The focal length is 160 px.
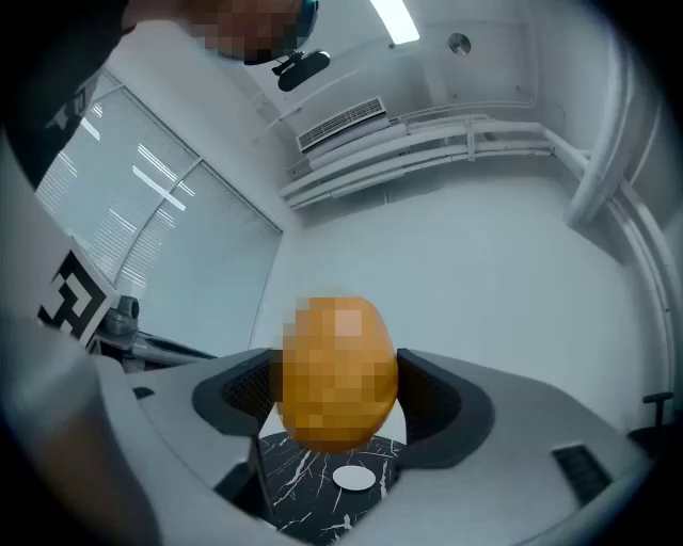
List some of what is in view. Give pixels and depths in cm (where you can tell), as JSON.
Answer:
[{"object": "plate", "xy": [354, 478]}, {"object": "orange", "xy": [338, 372], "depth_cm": 7.6}]

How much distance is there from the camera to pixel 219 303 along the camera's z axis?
3.425 ft

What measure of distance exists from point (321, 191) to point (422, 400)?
6.022 ft

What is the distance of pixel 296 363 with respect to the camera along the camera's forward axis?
8.1 cm

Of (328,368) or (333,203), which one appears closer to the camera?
(328,368)

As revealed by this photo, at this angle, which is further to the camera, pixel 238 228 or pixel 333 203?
pixel 333 203

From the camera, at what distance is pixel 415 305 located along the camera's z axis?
3.373 feet

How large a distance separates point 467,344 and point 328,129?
6.490 feet

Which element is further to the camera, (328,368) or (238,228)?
(238,228)

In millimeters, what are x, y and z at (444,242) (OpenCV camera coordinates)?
(800, -223, 1110)

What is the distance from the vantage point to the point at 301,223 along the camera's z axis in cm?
201.6

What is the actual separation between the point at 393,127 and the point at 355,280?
1.389 meters

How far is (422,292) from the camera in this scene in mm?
1044

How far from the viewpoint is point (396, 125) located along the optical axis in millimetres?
1067

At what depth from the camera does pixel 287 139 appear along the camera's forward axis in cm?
175.5

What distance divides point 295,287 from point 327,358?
1638mm

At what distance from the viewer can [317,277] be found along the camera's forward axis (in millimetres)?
1562

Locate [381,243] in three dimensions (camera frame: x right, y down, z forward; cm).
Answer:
(36.0, -24.6, 138.9)
